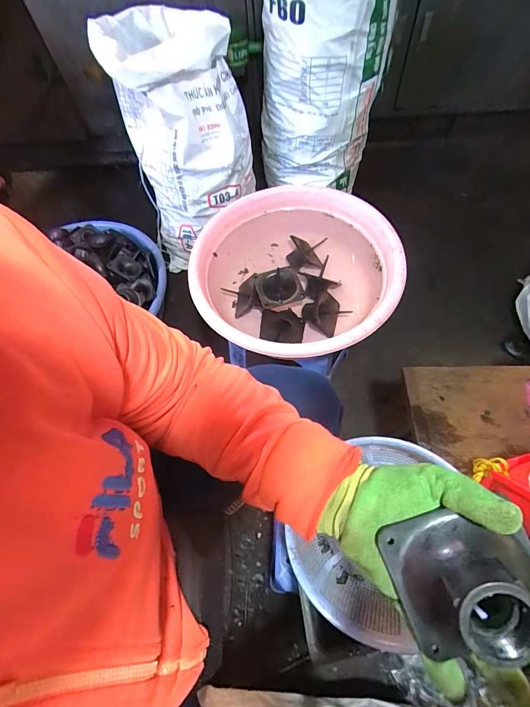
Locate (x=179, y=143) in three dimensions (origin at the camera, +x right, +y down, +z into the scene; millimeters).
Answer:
(-278, -689, 1150)

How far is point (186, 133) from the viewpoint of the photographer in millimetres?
1119

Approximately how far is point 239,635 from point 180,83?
1.53 metres

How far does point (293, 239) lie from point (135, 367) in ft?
2.17

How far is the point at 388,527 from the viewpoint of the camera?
24.9cm

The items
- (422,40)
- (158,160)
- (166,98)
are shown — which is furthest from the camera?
(422,40)

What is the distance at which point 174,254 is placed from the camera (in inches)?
56.85

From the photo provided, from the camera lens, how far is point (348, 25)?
1.00 meters

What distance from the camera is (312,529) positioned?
27.8 cm

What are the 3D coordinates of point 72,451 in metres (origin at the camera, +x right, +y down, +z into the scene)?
(-0.097, 0.049, 0.176)

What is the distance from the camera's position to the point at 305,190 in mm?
830

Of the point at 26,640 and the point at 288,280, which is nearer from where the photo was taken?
the point at 26,640

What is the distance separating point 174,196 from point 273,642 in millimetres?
1373

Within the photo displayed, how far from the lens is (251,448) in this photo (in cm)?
30.4

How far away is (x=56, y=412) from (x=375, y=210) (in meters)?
0.77

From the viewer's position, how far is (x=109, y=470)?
200 mm

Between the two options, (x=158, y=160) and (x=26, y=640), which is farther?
(x=158, y=160)

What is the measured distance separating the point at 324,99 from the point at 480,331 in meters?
0.97

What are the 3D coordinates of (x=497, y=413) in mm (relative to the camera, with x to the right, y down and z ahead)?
(453, 117, 685)

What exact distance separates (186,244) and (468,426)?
3.763ft

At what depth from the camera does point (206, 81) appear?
1.03 meters

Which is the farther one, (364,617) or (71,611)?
(364,617)

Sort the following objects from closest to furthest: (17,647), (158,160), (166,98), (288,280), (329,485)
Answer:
(17,647) < (329,485) < (288,280) < (166,98) < (158,160)
